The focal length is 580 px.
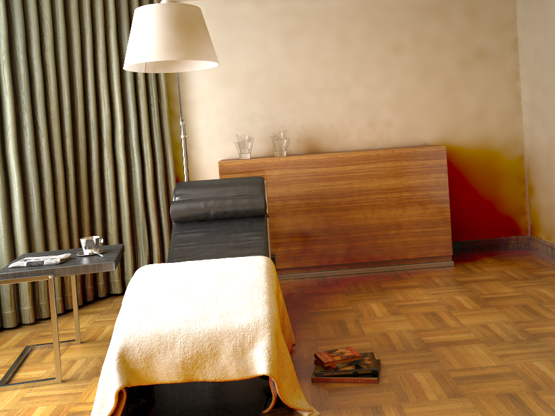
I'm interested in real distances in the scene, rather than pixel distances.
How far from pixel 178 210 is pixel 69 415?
1.34 m

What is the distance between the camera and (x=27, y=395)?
104 inches

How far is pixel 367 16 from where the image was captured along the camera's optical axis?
4.52m

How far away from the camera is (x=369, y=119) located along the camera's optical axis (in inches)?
182

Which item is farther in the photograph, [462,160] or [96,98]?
[462,160]

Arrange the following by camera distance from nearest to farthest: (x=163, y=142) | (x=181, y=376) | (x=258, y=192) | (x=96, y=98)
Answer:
(x=181, y=376) → (x=258, y=192) → (x=96, y=98) → (x=163, y=142)

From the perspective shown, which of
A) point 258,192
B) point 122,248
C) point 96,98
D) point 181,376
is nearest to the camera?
point 181,376

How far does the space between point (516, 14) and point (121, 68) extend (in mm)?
3137

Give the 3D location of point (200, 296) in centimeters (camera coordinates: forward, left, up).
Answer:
(235, 30, -35)

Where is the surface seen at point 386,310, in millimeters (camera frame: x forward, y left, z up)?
(3408, -634, -589)

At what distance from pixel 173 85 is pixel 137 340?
2792 millimetres

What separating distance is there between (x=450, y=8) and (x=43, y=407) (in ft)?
12.9

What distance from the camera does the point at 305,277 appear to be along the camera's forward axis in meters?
4.31

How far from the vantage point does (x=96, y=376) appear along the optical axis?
2782mm

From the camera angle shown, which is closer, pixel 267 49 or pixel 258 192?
pixel 258 192

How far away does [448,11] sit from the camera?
178 inches

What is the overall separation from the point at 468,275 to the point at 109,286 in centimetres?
252

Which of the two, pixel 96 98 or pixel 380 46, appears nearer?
pixel 96 98

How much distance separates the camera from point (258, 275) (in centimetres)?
245

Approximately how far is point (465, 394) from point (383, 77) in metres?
2.89

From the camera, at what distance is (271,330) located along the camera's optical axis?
7.19 feet

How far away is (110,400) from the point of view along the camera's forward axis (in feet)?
7.14

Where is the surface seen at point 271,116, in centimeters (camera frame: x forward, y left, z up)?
(460, 5, 73)
